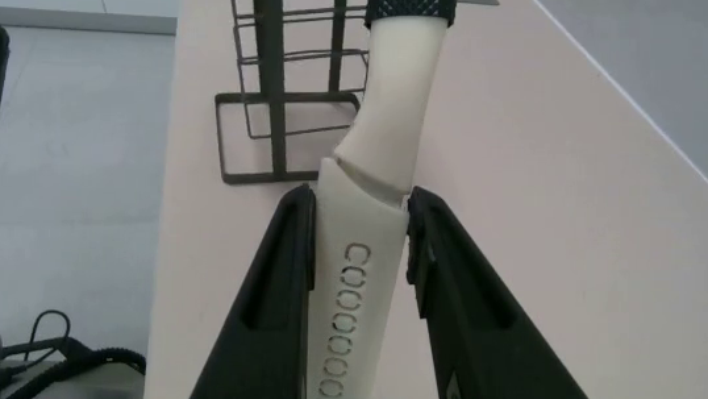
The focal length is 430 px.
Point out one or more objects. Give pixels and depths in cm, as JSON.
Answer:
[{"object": "rack", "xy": [295, 28], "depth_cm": 55.2}, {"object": "knife", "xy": [366, 278], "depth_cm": 11.8}]

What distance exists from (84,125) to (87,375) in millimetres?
970

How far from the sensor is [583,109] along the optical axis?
0.52m

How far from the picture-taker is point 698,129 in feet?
1.71

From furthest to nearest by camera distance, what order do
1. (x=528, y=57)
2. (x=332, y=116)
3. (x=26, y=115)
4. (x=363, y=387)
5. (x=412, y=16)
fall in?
(x=26, y=115)
(x=528, y=57)
(x=332, y=116)
(x=363, y=387)
(x=412, y=16)

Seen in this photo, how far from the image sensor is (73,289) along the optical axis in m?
1.05

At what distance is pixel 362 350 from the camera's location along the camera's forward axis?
0.424 feet

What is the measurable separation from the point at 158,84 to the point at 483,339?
1.77 meters

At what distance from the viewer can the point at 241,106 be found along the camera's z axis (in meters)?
0.44

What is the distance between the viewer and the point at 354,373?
0.433 ft

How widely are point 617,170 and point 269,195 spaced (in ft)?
1.19

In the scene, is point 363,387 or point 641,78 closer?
point 363,387

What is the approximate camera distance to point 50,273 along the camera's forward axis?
1064mm

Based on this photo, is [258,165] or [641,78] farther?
[641,78]

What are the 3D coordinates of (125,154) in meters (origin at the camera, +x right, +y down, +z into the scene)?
(-0.752, -0.146, 1.364)

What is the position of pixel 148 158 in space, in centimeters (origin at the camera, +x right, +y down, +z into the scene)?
(-67.9, -13.3, 137.0)

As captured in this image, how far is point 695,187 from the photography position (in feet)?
1.51

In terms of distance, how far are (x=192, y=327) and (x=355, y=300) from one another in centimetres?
20.6
